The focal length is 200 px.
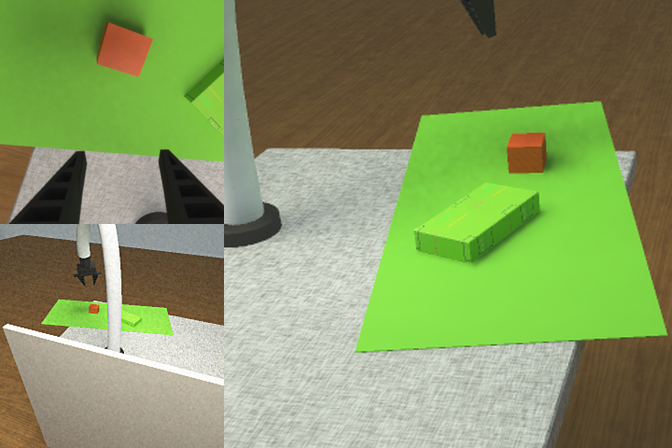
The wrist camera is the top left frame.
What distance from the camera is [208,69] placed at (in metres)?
0.282

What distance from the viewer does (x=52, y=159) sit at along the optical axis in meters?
0.327

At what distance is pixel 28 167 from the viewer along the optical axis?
33.0 centimetres

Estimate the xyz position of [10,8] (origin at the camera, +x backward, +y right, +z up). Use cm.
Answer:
(-23.1, -11.4, 11.6)

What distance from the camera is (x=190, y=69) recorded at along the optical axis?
0.917ft

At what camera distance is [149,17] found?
0.246 meters

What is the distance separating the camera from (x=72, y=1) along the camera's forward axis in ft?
0.762

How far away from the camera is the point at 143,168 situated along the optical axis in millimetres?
354

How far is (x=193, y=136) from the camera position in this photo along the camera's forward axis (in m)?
0.332

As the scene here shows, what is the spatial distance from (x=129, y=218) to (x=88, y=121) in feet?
0.796

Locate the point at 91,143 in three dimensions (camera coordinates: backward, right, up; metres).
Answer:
(-0.320, -0.033, -0.051)

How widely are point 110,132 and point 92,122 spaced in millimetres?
33

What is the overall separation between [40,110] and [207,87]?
23.7 centimetres

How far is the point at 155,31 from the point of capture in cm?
25.3

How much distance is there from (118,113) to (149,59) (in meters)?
0.091

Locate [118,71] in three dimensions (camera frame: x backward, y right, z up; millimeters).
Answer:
(-272, 9, 56)
